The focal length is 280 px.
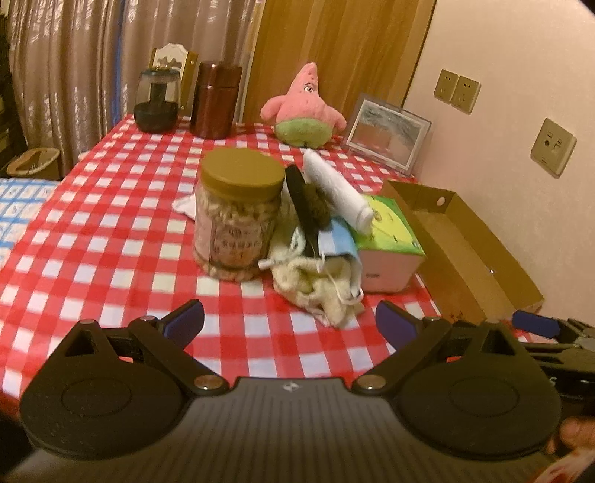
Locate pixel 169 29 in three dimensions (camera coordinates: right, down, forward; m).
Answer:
(-0.672, -1.149, 1.121)

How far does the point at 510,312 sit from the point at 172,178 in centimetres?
68.6

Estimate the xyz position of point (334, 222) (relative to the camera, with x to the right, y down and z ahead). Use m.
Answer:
(0.053, -0.015, 0.332)

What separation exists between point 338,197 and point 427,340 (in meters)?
0.239

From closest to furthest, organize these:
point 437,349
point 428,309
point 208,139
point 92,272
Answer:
1. point 437,349
2. point 92,272
3. point 428,309
4. point 208,139

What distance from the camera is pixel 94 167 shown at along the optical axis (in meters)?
0.453

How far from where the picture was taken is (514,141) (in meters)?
0.413

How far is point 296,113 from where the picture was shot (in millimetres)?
652

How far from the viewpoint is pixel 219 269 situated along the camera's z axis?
0.325 m

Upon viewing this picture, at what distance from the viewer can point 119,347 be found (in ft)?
0.261

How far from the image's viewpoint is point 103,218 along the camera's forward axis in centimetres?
35.9

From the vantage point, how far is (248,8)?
1159 millimetres

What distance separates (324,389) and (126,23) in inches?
73.29

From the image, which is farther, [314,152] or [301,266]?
[314,152]

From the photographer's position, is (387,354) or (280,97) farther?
(280,97)

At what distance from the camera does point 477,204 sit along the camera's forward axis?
52.8 cm

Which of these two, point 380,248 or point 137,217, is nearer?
point 380,248

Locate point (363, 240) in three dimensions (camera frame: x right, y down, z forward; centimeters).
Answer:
(8.4, 0.6, 31.6)

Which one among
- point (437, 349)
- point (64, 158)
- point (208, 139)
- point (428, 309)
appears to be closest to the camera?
point (437, 349)

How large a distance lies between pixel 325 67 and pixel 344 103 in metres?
0.136

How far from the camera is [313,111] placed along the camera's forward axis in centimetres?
65.3

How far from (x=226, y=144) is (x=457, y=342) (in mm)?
660

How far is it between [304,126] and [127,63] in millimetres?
1356
